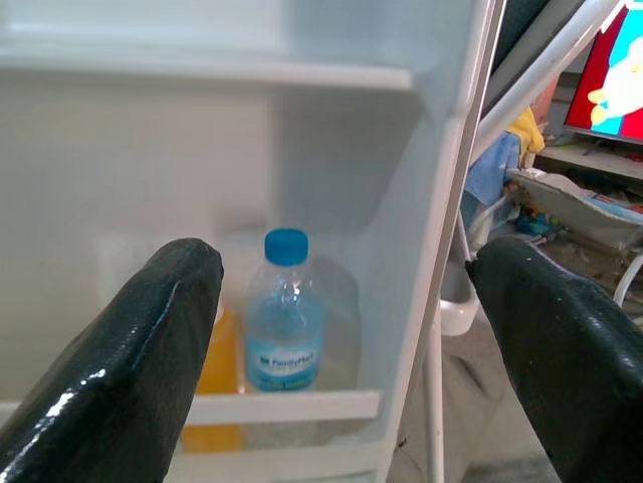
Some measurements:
The point at (449, 36) has a depth from the camera of 7.2 inches.
From the camera's viewpoint, the farther of the point at (411, 119) and the point at (332, 463) is the point at (332, 463).
Looking through the camera, the point at (336, 411) is about 11.3 inches away.
The direct distance between the point at (332, 455) and the point at (336, 411) works out to 1.6 inches.
